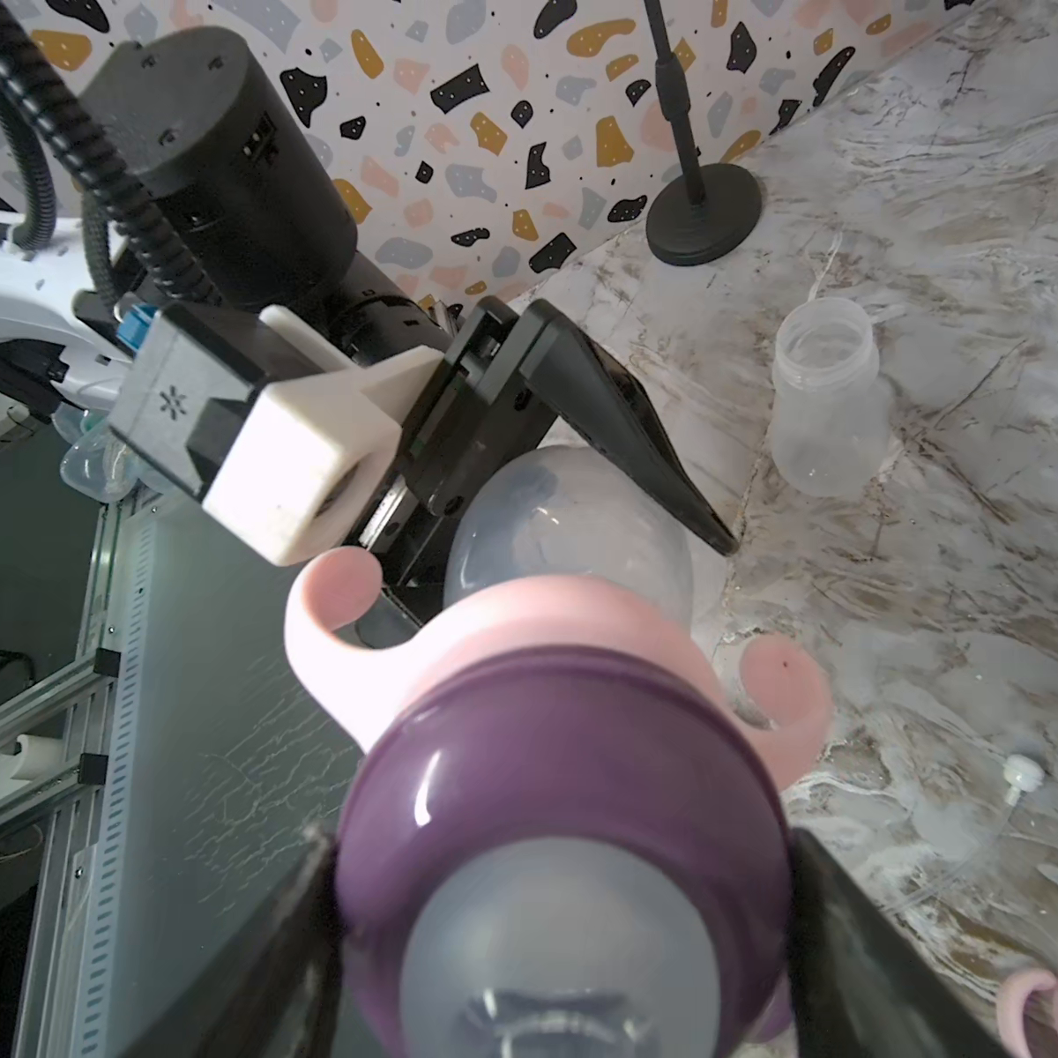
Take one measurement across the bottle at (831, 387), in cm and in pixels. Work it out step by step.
True size ≈ 13.7 cm
Opposite edges: (825, 497), (836, 298)
Size in the image = √((836 - 825)² + (497 - 298)²) = 199 px
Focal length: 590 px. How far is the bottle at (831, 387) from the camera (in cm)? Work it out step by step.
Depth = focal length × true size / size in the image = 590 × 13.7 / 199 = 40.6 cm
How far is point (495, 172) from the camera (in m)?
0.63
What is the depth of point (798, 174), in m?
0.58
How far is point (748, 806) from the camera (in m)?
0.08
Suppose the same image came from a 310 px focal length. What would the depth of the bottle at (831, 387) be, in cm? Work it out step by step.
Depth = focal length × true size / size in the image = 310 × 13.7 / 199 = 21.3 cm
